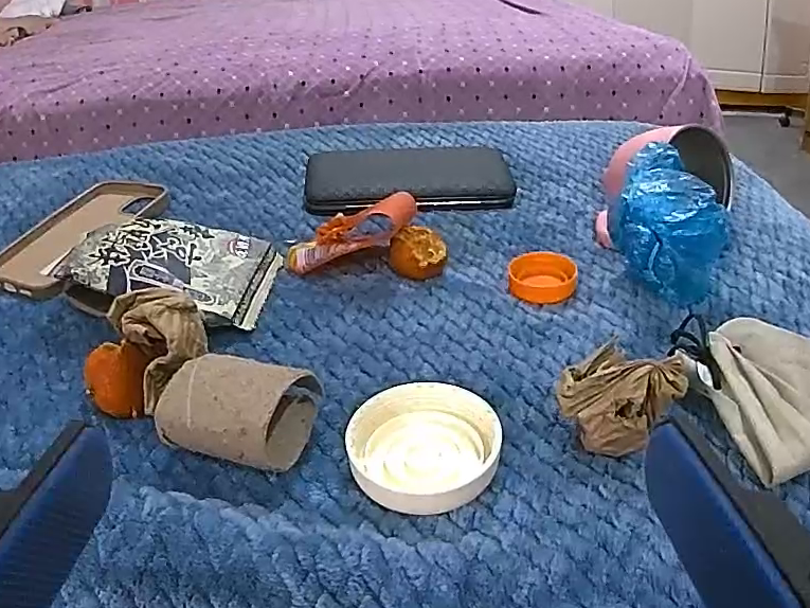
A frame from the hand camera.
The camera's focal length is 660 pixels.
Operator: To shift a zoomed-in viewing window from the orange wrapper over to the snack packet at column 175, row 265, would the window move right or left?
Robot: left
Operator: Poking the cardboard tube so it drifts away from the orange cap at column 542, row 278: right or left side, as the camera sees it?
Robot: right
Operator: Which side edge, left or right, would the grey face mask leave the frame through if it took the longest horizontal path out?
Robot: left
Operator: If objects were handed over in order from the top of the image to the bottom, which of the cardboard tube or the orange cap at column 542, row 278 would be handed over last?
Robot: the cardboard tube
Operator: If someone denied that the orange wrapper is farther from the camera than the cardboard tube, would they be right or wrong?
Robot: wrong
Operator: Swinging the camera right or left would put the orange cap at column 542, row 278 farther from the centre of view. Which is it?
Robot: left
